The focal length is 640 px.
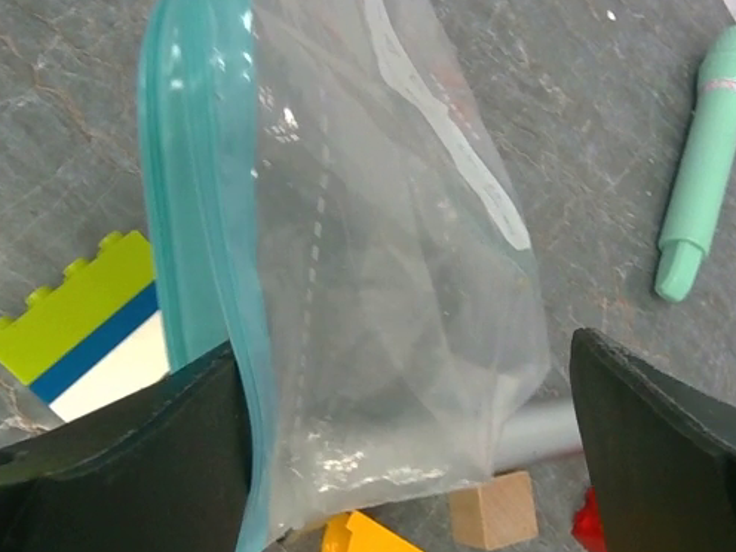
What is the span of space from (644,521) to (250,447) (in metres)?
0.078

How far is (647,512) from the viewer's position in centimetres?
9.7

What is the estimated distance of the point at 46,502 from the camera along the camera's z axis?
0.217 feet

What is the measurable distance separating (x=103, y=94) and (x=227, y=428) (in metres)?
0.219

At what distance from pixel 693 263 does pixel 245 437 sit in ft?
1.150

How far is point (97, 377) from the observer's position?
9.26 inches

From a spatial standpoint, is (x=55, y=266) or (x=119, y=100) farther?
(x=119, y=100)

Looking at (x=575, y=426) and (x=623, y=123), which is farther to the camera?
(x=623, y=123)

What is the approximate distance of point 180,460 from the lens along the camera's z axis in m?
0.099

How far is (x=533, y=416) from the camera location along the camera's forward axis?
0.318m

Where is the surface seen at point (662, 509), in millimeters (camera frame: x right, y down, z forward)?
(43, 34, 91)

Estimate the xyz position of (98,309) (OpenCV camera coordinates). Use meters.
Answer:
(-0.096, 0.012, 0.240)

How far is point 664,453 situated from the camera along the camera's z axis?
0.090 metres

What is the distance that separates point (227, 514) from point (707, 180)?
399mm

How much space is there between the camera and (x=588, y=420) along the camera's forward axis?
13.3cm

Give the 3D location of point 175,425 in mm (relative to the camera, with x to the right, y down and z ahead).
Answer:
(-28, 22, 97)

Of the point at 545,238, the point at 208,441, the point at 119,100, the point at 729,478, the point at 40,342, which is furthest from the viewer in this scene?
the point at 545,238

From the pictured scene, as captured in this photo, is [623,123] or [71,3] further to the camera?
[623,123]

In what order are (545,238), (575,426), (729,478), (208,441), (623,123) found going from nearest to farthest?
(729,478) < (208,441) < (575,426) < (545,238) < (623,123)

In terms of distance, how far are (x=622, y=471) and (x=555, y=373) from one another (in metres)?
0.258

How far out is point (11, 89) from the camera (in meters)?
0.274

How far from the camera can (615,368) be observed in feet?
0.374

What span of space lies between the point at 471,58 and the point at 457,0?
3.9 centimetres
